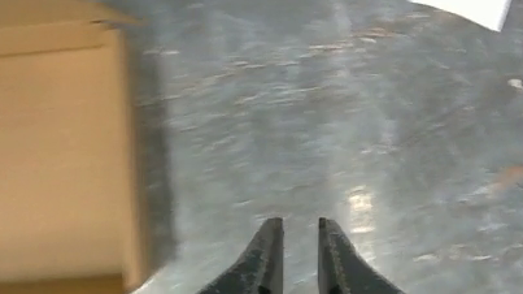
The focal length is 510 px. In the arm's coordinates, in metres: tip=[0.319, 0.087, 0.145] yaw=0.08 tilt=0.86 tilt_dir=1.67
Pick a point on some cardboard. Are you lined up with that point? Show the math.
Cardboard: at (18, 202)
Going straight down, the gripper lands at: (305, 198)
Gap right in the image ≈ -0.161 m
Gap up in the image ≈ 0.000 m
Image right, in the arm's axes = (cos(yaw), sin(yaw)) = (cos(0.08), sin(0.08)) = (0.997, 0.080)
Image up, in the arm's axes = (-sin(yaw), cos(yaw)) = (-0.080, 0.997)
Move = gap right × image right + gap up × image up = -0.161 × (0.997, 0.080) + 0.000 × (-0.080, 0.997) = (-0.161, -0.013) m
Target = tip + move = (0.319, 0.087) + (-0.161, -0.013) = (0.158, 0.074) m
Distance to move = √((-0.161)² + (-0.013)²) = 0.162 m
Lined up (within 0.02 m)? 0.162 ≥ 0.02, so no
